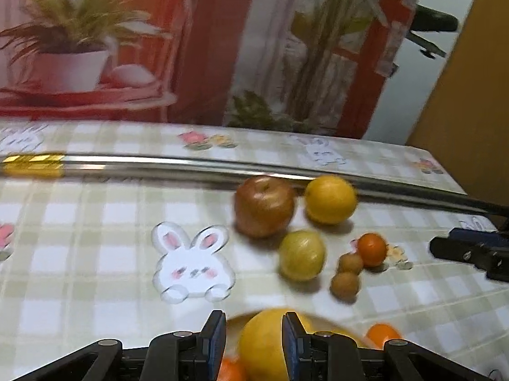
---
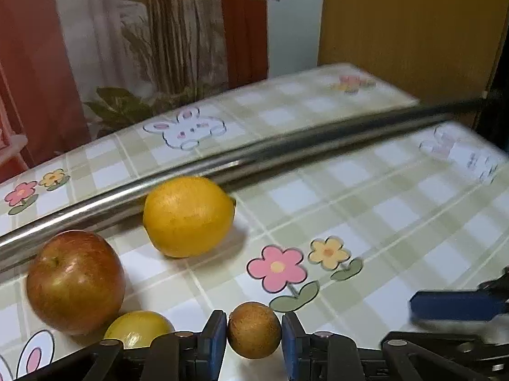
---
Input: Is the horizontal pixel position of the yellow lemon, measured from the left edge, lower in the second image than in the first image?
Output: yes
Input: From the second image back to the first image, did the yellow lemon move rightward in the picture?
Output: yes
